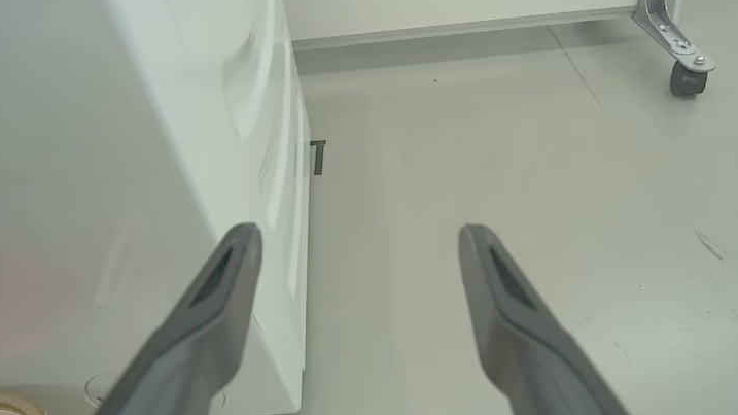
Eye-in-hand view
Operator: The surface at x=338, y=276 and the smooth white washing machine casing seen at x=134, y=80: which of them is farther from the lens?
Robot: The surface at x=338, y=276
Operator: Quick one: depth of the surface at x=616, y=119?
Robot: 0.737 metres
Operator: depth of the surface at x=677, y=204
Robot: 0.616 metres
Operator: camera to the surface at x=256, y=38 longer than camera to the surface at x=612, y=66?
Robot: No
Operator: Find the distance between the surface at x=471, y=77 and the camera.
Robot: 0.842 metres
